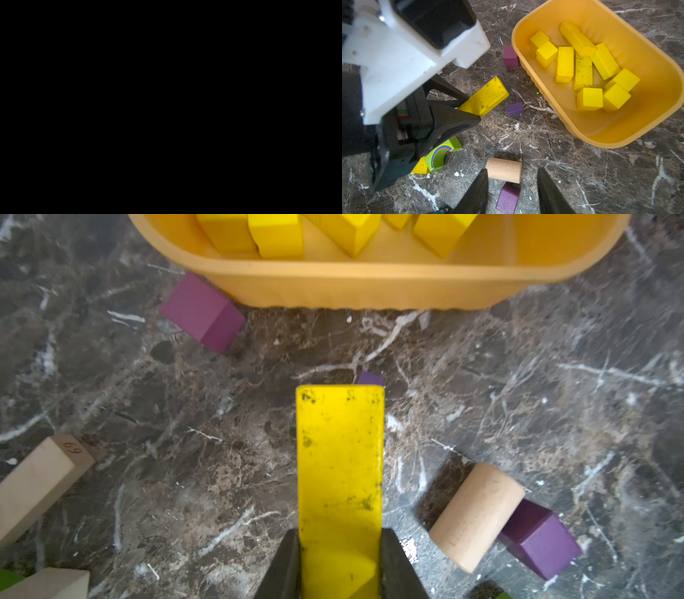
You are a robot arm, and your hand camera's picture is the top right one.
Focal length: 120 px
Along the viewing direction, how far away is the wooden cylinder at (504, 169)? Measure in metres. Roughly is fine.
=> approximately 0.20 m
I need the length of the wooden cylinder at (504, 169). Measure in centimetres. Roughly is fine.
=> approximately 6 cm
